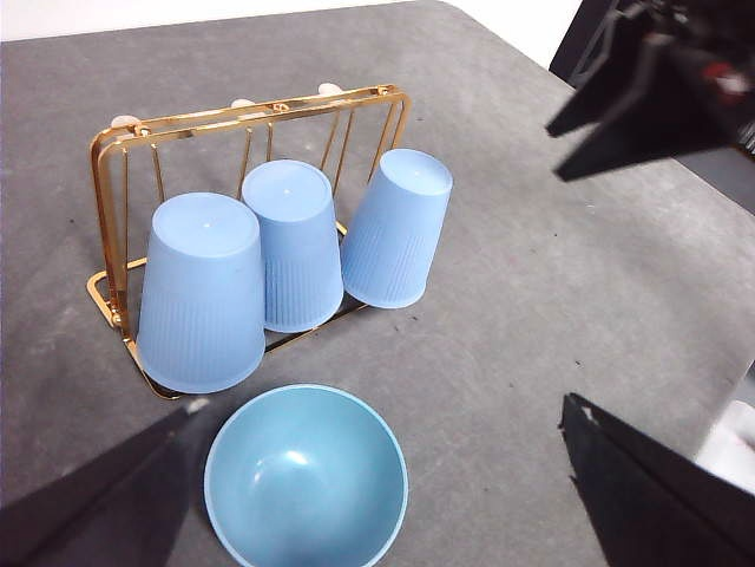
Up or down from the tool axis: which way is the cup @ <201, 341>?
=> Down
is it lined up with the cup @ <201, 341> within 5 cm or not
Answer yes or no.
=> No
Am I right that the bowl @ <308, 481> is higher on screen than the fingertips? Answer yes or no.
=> No
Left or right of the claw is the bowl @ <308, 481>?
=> Left
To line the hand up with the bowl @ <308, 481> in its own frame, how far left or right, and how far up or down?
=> Left 5.4 cm, down 18.1 cm
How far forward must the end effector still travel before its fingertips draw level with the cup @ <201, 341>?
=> 18.2 cm
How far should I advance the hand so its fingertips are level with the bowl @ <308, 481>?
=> 18.8 cm
